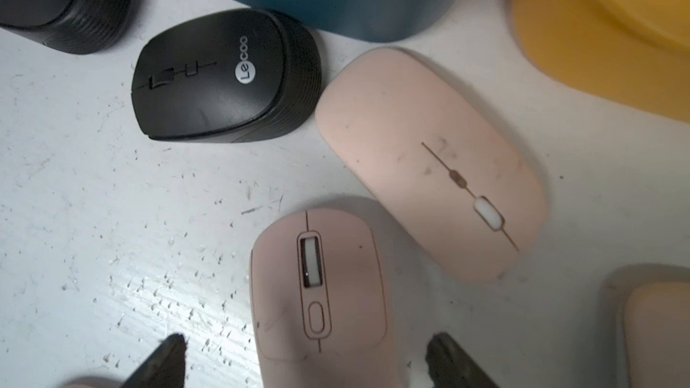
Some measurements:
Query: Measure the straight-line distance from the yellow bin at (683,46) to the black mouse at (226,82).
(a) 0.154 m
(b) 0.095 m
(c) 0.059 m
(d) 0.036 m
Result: a
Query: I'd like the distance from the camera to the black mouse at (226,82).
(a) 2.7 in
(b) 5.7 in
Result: b
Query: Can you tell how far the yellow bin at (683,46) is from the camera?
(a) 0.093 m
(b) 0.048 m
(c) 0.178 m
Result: a
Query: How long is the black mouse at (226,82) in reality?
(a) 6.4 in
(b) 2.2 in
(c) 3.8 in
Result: c
